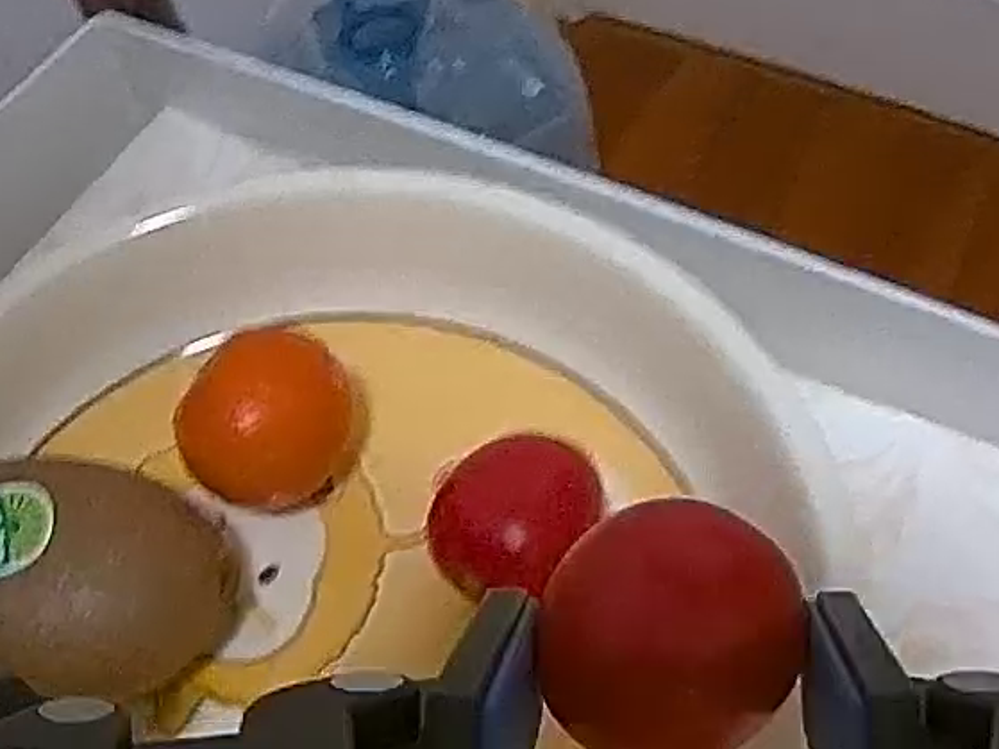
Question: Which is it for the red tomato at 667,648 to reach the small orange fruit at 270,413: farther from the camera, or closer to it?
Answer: farther

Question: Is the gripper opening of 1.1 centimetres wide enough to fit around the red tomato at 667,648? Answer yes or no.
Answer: No.

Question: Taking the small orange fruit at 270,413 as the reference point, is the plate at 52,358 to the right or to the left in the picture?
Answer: left

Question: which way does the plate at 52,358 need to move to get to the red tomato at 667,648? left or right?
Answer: right

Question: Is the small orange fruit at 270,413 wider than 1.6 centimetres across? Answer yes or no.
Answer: Yes.

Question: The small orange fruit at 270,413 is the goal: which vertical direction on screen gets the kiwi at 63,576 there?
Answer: up

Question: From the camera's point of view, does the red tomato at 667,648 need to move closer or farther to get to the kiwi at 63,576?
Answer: farther

